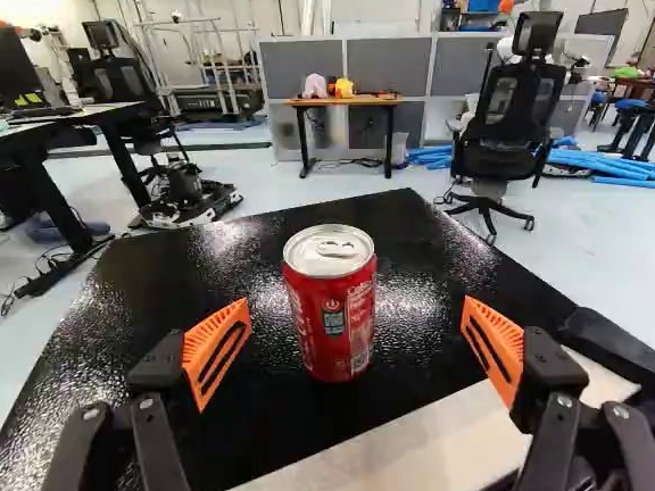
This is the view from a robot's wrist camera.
Which is farther from the spot the photo was taken from, the spot at pixel x=589, y=101 or the spot at pixel x=528, y=233?
=> the spot at pixel x=589, y=101
depth of the spot at pixel x=237, y=89
=> 4.94m
Tell me if the spot at pixel x=610, y=184 is nearer to the camera than 1m. (yes/no)
=> no
Please tell me the depth of the spot at pixel x=398, y=93 as seen from the camera.
=> 2.67m
What is the depth value of the spot at pixel x=196, y=402?
=> 0.13m
If I drew a straight line from the spot at pixel x=398, y=93 to the spot at pixel x=610, y=184, how long would it be?
=> 2.18m
Depth reading at the spot at pixel x=459, y=241?
=> 0.34m
